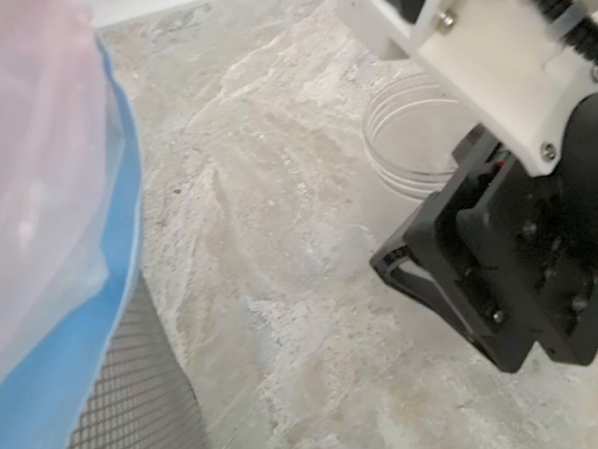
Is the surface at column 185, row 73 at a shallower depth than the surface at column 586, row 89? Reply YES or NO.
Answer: NO
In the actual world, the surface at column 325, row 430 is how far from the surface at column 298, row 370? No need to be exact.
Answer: ~3 cm
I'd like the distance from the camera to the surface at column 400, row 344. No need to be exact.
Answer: ~31 cm
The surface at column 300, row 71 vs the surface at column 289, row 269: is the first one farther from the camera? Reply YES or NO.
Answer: YES
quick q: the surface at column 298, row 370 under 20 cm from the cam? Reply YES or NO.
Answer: NO
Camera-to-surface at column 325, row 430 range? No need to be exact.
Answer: ~30 cm
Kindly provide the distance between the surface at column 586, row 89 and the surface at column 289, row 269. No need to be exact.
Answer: ~22 cm
